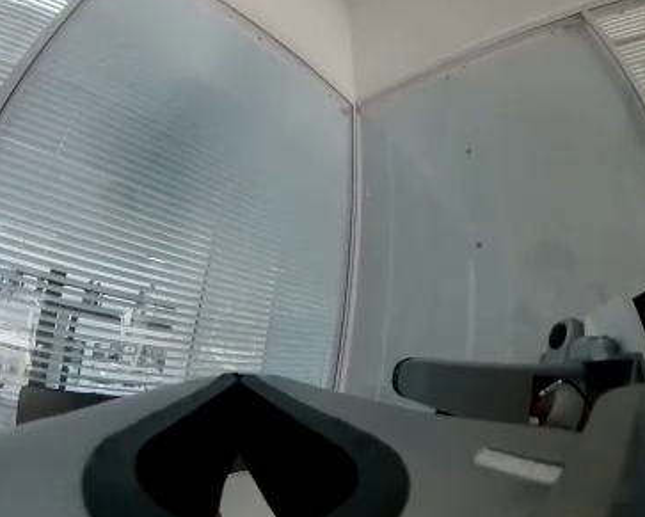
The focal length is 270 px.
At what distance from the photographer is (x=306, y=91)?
95.1cm

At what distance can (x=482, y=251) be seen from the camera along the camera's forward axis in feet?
2.743

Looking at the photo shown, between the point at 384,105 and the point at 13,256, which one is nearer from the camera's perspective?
the point at 13,256

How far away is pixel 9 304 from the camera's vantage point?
0.873 ft

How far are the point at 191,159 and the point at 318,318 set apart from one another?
25.22 inches

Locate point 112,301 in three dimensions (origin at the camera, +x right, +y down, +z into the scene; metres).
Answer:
(-0.412, 0.093, 0.425)

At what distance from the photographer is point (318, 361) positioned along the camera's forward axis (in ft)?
2.976

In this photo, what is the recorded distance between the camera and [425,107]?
1035mm

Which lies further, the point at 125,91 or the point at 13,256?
the point at 125,91

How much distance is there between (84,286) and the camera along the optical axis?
1.251 feet

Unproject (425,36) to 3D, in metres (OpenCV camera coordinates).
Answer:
(0.555, -1.019, 1.077)

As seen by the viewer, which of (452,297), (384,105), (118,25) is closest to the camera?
(118,25)

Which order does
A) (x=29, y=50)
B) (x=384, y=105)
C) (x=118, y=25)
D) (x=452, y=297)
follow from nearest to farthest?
(x=29, y=50)
(x=118, y=25)
(x=452, y=297)
(x=384, y=105)

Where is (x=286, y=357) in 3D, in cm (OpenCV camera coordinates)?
(-9.8, 30.3, 79.2)

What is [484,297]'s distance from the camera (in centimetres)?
80.5

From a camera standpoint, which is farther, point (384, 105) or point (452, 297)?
point (384, 105)

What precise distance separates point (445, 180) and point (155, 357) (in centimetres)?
103.9

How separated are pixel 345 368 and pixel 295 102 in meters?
0.993

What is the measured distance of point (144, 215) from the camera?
484 millimetres

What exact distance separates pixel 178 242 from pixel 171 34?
1.987 ft

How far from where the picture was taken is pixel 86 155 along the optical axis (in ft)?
1.253

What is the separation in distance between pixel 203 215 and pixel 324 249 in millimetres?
461

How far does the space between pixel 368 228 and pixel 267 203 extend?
473 millimetres
